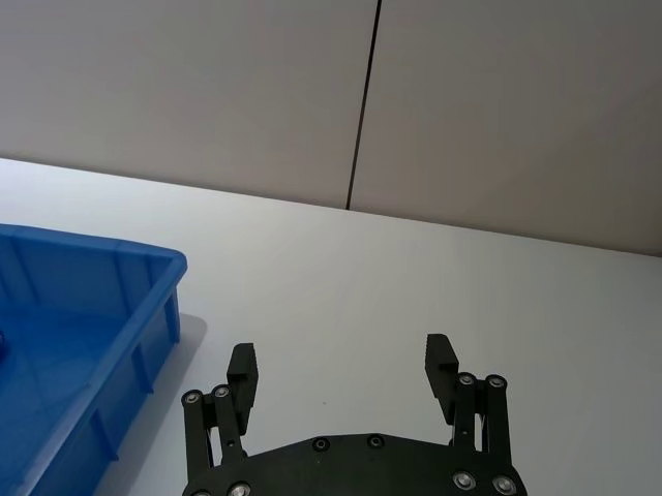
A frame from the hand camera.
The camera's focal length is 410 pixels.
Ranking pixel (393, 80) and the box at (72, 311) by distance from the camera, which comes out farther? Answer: pixel (393, 80)
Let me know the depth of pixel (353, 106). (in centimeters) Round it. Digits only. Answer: 47
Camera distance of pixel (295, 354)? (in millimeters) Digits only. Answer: 325
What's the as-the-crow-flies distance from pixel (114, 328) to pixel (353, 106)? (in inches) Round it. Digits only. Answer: 13
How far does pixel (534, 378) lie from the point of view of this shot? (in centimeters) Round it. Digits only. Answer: 33
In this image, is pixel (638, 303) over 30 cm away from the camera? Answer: Yes
